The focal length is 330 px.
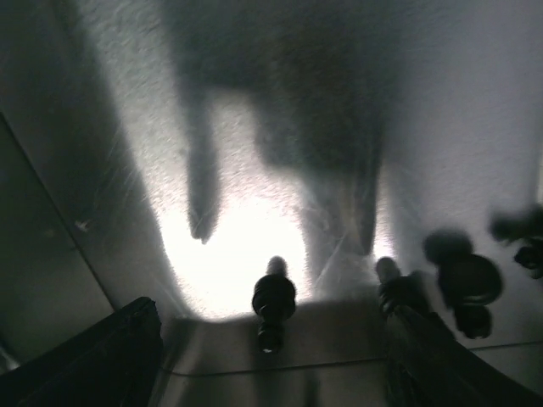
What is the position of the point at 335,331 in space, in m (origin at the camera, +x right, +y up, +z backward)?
(0.025, -0.051, -0.131)

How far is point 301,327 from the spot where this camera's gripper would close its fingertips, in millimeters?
40

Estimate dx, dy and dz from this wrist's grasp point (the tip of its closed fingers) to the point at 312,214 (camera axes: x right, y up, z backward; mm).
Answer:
(12, 28, -12)

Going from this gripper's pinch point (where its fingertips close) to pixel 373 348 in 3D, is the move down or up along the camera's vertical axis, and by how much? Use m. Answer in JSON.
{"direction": "down", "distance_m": 0.026}

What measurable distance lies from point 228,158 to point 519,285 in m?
0.110

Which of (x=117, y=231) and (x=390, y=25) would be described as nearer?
(x=390, y=25)

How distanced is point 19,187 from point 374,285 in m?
0.127

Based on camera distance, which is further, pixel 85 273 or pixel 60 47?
pixel 85 273

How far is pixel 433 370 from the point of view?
0.065m

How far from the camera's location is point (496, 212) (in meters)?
0.103

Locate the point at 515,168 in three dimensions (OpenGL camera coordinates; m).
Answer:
(0.072, 0.010, -0.097)

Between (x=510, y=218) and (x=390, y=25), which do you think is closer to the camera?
(x=390, y=25)

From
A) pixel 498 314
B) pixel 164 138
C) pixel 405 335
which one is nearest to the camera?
pixel 405 335

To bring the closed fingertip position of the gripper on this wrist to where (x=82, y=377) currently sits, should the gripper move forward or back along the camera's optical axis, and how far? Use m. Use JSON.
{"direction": "back", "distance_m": 0.038}

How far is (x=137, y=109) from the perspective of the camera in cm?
9.6

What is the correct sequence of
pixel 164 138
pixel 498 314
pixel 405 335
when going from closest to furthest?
pixel 405 335 → pixel 164 138 → pixel 498 314

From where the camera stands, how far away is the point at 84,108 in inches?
3.81

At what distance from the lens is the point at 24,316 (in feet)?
0.456

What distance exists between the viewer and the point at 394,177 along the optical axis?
100 mm

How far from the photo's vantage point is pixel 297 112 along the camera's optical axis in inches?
3.68

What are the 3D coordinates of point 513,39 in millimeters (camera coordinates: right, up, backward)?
(60, 40, -82)

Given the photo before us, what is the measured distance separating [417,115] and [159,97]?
7.2 cm

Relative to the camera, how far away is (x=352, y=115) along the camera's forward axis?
0.093m

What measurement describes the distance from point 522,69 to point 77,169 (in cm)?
13.1

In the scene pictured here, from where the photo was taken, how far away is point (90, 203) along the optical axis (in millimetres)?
111

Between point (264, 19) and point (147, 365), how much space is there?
93 millimetres

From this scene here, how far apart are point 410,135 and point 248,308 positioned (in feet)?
0.276
